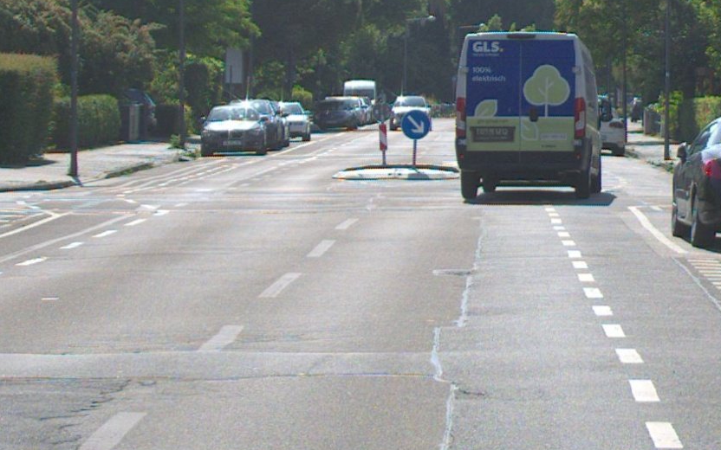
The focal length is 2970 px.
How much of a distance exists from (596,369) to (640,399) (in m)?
1.35

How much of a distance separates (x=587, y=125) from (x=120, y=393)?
99.9 ft

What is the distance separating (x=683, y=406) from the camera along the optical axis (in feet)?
47.5

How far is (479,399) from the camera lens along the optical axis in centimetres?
1496

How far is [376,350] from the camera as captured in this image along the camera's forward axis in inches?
674

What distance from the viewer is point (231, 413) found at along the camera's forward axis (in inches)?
559

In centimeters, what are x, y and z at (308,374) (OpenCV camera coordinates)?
(-28, 80, 1610)

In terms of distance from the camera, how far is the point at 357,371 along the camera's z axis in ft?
53.2

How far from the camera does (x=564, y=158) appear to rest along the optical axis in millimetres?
45057

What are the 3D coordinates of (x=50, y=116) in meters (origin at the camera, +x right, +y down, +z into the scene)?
(-6.98, -2.44, 67.38)

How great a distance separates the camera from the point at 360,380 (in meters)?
15.6

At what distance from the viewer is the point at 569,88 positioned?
45066 mm

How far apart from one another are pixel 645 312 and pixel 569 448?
773 centimetres

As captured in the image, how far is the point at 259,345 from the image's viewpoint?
17736 mm

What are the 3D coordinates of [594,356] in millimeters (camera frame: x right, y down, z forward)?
(1329, 749, 16918)
